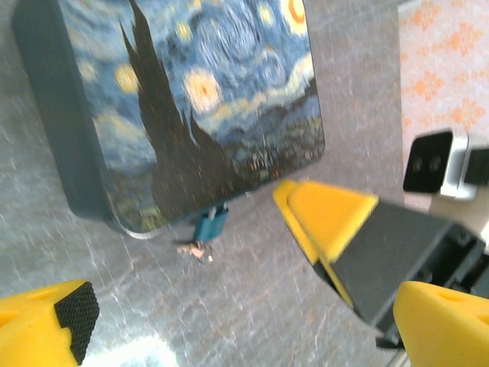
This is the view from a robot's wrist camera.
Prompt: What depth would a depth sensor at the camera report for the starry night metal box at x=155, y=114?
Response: It's 135 mm away.

